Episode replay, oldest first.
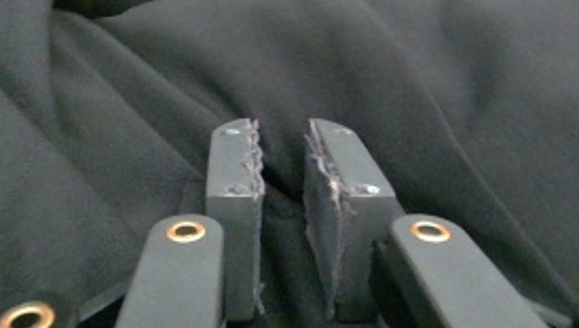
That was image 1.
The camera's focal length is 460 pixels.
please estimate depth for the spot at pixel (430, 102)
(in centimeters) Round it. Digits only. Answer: 14
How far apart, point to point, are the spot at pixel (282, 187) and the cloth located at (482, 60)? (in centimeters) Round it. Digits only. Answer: 9
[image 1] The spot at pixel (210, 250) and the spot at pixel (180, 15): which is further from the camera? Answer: spot at pixel (180, 15)
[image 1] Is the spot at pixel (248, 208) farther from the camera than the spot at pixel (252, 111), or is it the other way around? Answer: spot at pixel (252, 111)
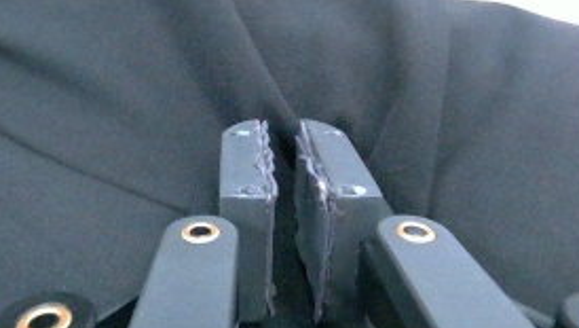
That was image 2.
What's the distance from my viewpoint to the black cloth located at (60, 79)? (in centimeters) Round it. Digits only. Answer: 13
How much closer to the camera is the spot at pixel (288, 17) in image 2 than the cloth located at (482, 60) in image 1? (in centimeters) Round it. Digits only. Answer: 3
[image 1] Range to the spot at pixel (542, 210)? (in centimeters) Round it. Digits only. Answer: 14
